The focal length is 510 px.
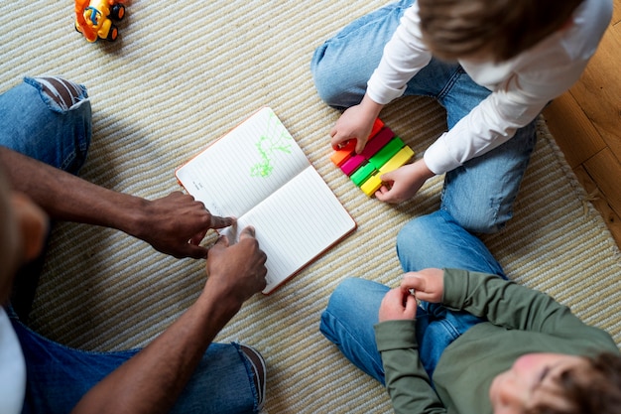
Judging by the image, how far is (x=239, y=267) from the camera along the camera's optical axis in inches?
32.6

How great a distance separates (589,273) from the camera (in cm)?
98

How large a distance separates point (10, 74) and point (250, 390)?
2.46ft

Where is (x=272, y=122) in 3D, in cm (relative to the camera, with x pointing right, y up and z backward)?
(-7, 16, -97)

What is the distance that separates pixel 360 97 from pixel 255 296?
0.42 metres

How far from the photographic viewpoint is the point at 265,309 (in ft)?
3.15

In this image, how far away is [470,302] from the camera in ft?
2.62

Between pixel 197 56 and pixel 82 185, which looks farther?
pixel 197 56

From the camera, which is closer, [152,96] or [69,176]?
[69,176]

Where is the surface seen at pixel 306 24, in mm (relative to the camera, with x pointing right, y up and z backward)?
(-9, 357, -1006)

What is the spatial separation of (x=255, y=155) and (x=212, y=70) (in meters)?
0.19

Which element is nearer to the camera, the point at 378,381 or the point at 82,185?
the point at 82,185

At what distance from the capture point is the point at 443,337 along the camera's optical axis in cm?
82

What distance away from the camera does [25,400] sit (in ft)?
2.38

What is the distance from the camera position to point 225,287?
2.61 feet

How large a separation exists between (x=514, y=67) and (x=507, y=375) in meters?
0.38

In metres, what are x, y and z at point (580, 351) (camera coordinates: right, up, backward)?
(0.35, -0.19, -0.66)

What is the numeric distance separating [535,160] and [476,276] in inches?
12.8

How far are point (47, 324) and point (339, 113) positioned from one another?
675mm

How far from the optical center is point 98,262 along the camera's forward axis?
3.17 feet

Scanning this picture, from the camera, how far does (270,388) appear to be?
0.95 meters
